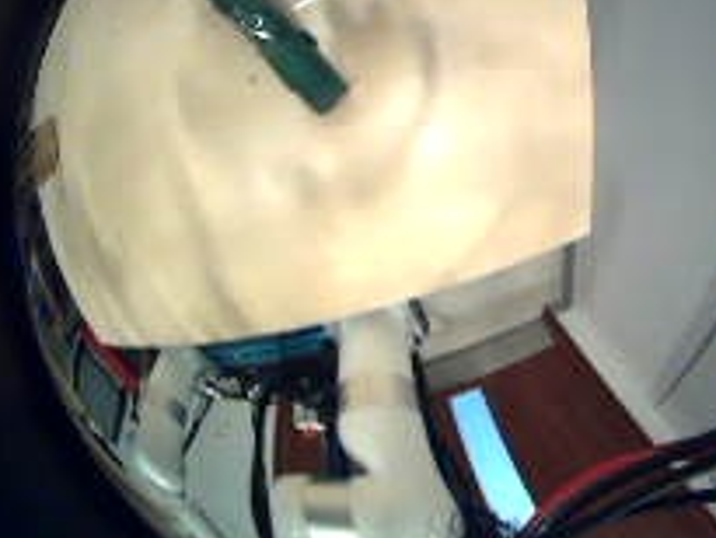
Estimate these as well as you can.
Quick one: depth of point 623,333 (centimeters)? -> 80.9 centimeters
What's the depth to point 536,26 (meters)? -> 0.133 meters
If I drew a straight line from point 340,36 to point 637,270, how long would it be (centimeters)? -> 113.8 centimeters
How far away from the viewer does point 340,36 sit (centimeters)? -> 17.8 centimeters
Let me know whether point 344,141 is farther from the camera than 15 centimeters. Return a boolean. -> true
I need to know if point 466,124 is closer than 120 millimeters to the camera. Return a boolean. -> false
